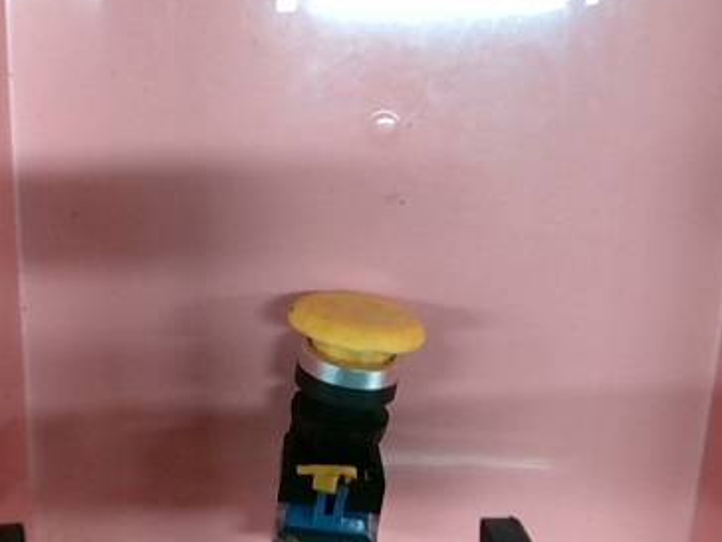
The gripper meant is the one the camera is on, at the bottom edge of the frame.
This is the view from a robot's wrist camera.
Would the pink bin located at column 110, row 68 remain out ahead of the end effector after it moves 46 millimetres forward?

yes

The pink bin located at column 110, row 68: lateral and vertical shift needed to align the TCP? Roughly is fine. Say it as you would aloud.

left: forty-five millimetres, up: one hundred seven millimetres

